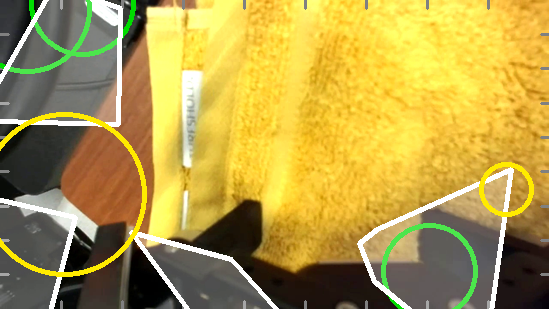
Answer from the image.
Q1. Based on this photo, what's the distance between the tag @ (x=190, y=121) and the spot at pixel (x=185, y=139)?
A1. 0.009 metres.

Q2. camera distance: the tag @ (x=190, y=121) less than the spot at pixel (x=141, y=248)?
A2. No.

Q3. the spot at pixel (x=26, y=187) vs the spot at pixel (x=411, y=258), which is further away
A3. The spot at pixel (x=26, y=187).

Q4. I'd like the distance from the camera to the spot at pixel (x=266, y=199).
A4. 0.147 metres.

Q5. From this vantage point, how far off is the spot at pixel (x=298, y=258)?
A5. 0.147 metres.

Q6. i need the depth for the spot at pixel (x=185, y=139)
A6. 0.151 metres.

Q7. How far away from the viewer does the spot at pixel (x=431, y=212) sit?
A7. 0.132 metres.

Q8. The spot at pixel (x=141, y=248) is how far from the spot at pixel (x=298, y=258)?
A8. 0.072 metres.

